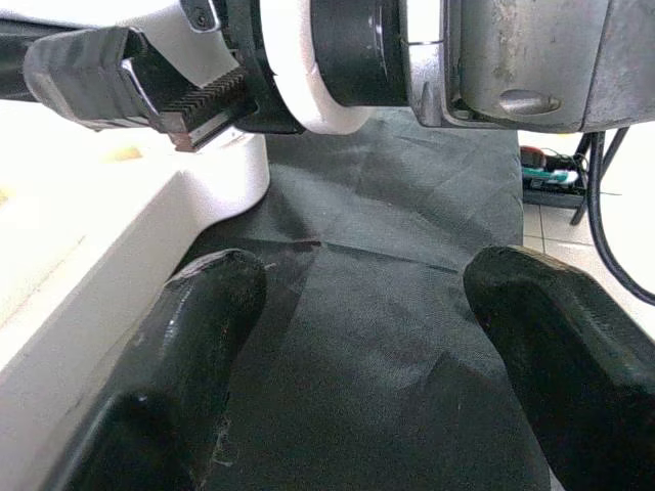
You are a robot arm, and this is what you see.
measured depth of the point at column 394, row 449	4 inches
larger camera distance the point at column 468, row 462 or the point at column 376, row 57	the point at column 468, row 462
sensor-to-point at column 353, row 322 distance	6 inches
